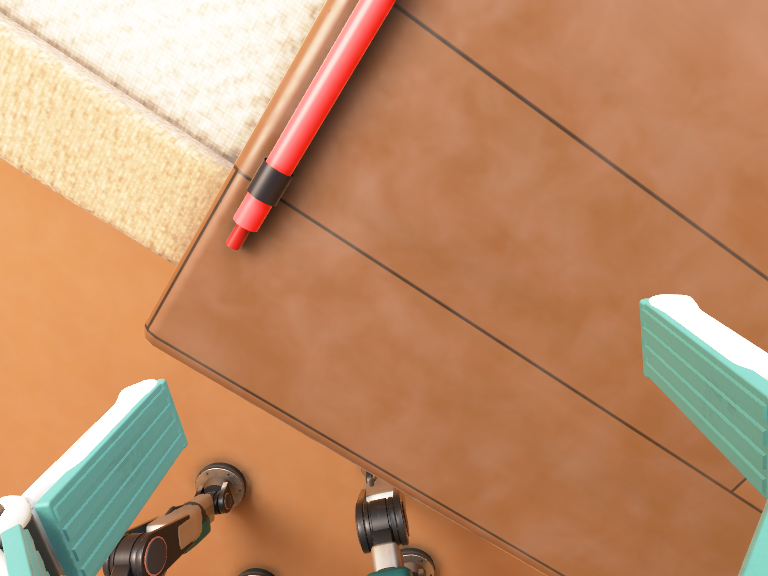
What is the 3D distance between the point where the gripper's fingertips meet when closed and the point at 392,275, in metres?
0.218

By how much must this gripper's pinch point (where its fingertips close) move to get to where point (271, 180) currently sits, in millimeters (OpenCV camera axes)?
(-76, -95, 178)

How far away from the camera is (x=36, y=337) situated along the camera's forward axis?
39.02 inches

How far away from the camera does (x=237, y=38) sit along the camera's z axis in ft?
1.330

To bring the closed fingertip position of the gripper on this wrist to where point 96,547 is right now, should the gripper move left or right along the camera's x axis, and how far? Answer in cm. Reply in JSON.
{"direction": "left", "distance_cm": 7.3}

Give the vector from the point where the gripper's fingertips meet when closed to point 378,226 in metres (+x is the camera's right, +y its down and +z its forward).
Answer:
(-0.009, -0.068, 0.204)

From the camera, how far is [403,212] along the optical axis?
0.371 meters

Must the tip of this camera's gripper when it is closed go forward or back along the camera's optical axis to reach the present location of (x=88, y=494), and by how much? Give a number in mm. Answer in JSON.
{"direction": "back", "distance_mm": 39}

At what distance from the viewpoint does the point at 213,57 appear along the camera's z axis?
1.346 feet

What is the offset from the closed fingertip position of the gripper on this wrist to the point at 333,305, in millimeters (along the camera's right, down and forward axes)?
(-41, -14, 224)

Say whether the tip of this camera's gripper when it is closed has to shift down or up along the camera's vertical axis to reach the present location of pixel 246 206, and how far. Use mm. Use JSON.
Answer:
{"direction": "up", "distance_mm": 79}

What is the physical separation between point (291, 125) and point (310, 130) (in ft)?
0.039

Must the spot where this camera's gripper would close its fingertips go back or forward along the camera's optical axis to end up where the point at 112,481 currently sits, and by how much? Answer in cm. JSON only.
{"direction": "back", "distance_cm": 3.1}

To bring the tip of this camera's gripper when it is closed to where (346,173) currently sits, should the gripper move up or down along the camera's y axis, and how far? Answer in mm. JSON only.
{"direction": "up", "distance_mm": 102}

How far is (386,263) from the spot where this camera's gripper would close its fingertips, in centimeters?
21.7

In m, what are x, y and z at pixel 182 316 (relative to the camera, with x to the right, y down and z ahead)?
(-0.147, 0.021, 0.401)

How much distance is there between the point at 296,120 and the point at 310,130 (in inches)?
0.40

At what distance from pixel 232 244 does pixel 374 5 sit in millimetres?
172

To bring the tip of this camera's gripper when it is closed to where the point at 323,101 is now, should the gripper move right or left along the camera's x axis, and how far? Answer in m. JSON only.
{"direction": "left", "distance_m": 0.042}

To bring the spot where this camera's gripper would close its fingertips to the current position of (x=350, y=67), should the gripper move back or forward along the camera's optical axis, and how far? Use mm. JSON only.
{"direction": "forward", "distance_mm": 160}
